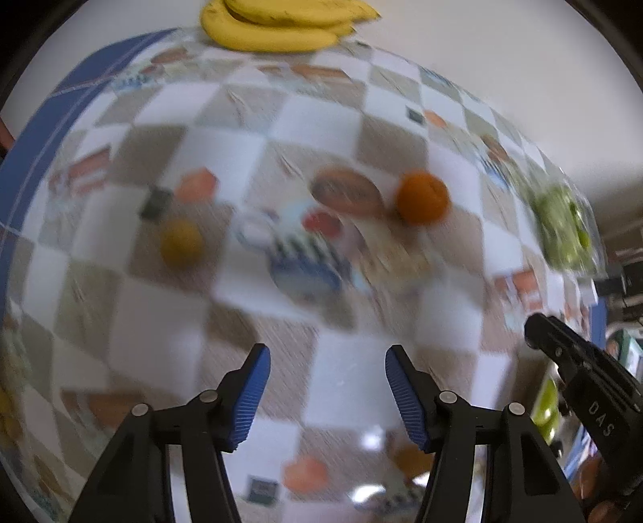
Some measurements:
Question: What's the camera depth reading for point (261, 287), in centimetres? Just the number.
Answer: 14.1

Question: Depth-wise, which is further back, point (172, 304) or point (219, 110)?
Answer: point (219, 110)

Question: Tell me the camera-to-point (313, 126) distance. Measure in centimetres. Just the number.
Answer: 16.8

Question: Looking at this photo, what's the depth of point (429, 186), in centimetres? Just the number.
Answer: 14.3

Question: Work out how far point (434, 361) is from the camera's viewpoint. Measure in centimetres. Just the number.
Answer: 15.7

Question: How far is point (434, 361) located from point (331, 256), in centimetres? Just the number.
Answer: 10.3

